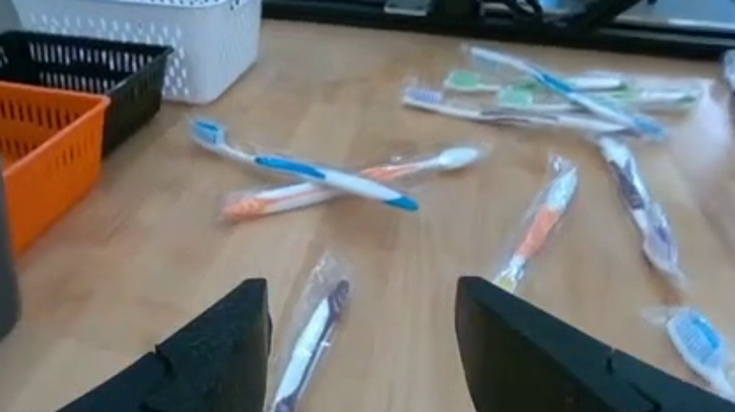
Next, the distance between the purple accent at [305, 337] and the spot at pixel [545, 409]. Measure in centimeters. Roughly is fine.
Around 20 centimeters, point to point.
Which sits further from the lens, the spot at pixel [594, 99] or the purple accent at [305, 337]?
My answer is the spot at pixel [594, 99].
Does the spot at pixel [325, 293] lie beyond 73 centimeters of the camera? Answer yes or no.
No.
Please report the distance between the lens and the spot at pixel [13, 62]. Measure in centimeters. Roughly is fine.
I'd estimate 45 centimeters.
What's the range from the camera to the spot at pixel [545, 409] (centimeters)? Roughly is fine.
Maybe 8 centimeters.
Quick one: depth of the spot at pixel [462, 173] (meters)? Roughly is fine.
Looks like 0.41 meters.
